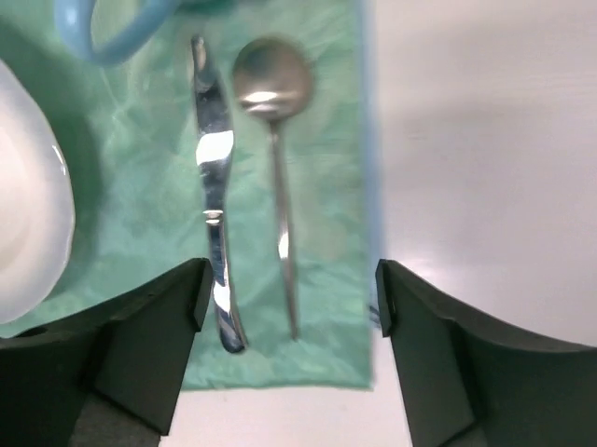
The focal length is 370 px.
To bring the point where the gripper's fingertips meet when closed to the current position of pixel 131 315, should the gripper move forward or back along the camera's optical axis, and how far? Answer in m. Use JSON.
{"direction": "back", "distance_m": 0.060}

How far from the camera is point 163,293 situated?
0.354 ft

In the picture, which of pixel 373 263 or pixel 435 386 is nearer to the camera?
pixel 435 386

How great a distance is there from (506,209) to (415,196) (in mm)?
61

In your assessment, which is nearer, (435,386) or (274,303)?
(435,386)

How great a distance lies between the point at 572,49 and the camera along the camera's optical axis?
0.206m

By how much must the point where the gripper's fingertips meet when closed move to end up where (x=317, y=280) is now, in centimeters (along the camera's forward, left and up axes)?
(10.4, -1.3, -2.2)

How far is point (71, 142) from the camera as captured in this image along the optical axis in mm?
231

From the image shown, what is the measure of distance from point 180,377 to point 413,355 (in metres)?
0.077

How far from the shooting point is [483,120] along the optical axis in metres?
0.220

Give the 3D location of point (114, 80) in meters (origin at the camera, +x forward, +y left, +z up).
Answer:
(0.217, 0.116, 0.084)

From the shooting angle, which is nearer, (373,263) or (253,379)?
(373,263)

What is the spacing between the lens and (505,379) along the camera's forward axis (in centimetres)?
5.6

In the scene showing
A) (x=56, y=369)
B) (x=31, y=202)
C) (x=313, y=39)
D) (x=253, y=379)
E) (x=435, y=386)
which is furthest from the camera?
(x=253, y=379)

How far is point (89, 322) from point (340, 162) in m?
0.173

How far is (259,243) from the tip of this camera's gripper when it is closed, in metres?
0.101

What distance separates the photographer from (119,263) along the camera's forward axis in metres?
0.255

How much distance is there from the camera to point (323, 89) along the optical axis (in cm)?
21.6

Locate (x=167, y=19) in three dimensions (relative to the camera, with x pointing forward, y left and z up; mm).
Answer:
(204, 79, 114)

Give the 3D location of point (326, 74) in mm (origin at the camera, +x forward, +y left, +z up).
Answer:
(214, -12, 85)

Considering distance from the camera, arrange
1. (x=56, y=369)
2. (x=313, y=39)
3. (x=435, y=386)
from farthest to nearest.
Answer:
(x=313, y=39), (x=435, y=386), (x=56, y=369)

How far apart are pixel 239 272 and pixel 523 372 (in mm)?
217

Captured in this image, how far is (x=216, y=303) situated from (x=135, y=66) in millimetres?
162

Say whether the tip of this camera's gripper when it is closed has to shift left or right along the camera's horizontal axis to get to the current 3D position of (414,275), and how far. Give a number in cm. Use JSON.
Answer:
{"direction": "right", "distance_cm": 4.2}

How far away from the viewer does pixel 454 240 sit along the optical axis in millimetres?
245

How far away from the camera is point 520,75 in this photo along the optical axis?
0.212 metres

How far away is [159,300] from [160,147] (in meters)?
0.151
